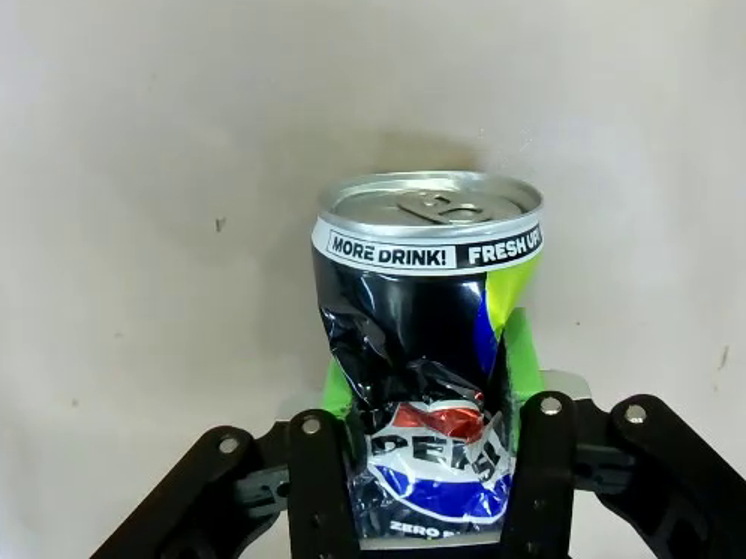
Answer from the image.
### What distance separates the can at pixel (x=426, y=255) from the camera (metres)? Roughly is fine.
0.11 m

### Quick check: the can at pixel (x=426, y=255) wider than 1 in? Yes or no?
Yes

